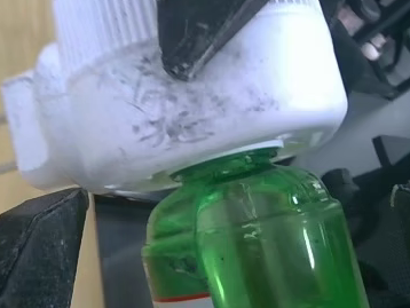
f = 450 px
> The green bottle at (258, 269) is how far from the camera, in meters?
About 0.084 m.
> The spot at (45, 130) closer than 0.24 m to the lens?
yes
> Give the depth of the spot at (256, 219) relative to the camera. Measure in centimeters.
8.3 cm, roughly.
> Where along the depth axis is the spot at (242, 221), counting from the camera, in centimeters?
Its depth is about 8.3 cm.
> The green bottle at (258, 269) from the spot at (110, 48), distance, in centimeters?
Around 4.9 cm.
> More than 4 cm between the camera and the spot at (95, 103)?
yes
